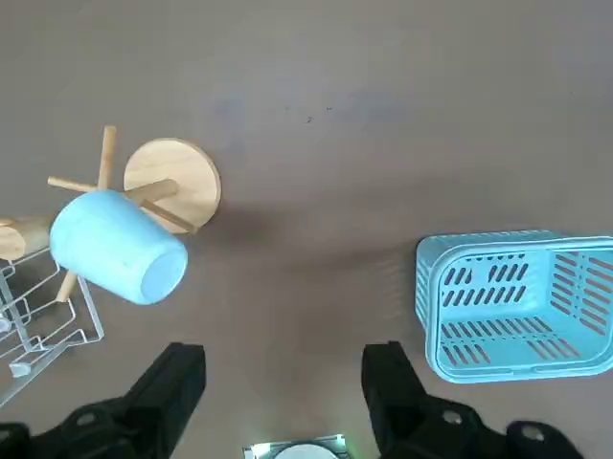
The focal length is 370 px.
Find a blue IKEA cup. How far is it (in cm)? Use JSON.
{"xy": [105, 239], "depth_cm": 27.3}
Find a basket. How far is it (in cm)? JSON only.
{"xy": [513, 305], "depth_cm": 65.4}
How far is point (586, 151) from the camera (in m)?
0.59
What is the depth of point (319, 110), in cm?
56.6
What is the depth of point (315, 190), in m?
0.60
